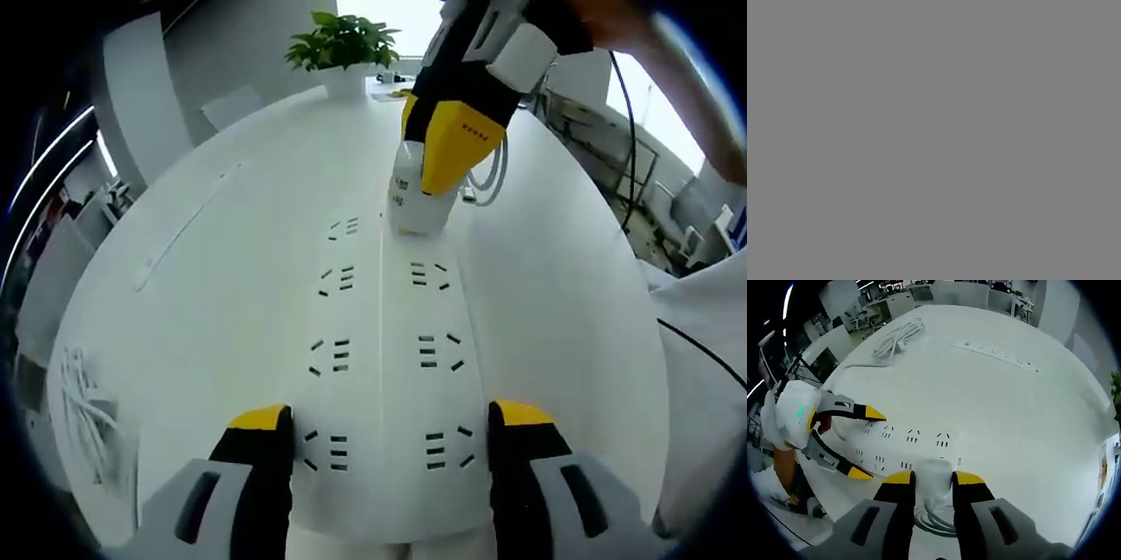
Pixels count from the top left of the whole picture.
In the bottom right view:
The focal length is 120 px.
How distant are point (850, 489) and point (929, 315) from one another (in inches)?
29.70

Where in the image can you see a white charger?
[935, 475]

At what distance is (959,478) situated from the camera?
0.09 metres

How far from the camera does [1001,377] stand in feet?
0.78

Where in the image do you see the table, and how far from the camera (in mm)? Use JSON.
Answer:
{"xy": [1010, 432], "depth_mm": 186}

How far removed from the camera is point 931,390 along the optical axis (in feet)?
0.79

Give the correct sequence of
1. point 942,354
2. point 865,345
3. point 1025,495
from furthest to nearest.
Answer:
point 865,345 → point 942,354 → point 1025,495

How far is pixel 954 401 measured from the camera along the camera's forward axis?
0.737 ft

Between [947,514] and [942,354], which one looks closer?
[947,514]

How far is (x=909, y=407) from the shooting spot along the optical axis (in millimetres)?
230

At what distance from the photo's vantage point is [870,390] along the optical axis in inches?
10.50

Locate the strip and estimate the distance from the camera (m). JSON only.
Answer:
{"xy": [904, 441], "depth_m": 0.184}

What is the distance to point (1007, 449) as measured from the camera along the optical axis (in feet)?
0.57

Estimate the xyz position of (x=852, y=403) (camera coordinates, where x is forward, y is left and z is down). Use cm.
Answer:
(16.4, 12.8, -2.6)

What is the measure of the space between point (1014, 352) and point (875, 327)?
10.032 ft

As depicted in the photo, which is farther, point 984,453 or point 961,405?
point 961,405

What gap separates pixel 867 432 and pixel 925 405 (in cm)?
11.7

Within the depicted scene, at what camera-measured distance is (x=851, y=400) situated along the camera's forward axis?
0.16m

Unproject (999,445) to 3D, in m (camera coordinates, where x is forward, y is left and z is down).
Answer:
(0.180, -0.108, 0.042)

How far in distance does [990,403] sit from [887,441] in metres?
0.19
